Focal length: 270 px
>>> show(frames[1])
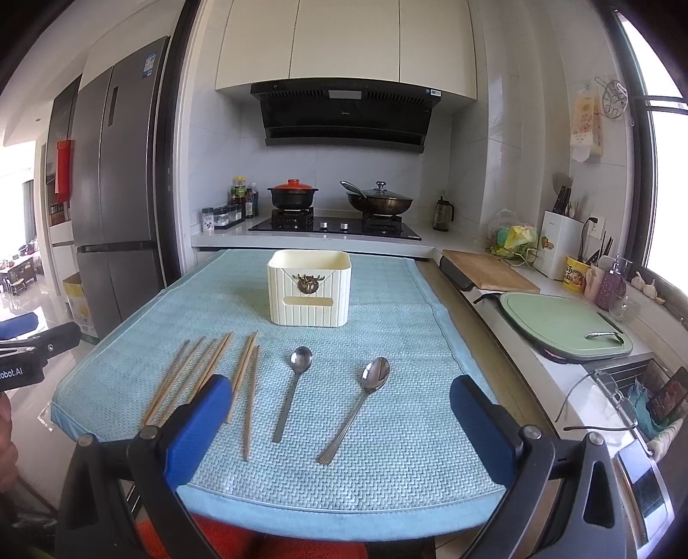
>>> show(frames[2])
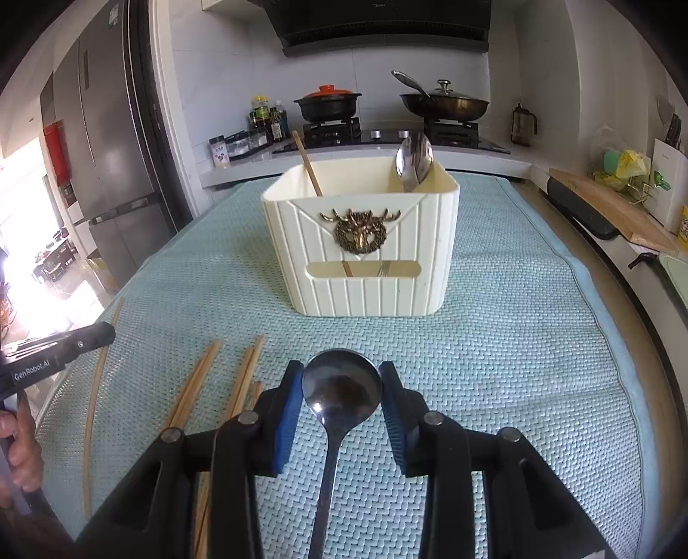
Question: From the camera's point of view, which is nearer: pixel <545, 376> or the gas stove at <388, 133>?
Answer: pixel <545, 376>

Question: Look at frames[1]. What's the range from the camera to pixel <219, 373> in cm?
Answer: 38.6

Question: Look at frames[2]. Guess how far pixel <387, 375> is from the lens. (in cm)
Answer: 10.6

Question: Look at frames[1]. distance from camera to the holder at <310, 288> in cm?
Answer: 49.4

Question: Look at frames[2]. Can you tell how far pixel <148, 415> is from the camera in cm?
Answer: 18.8

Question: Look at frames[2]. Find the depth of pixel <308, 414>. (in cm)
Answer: 18.7

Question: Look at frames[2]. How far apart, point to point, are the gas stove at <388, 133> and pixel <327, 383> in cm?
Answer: 87.9

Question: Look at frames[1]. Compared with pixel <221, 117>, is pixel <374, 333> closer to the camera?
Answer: yes

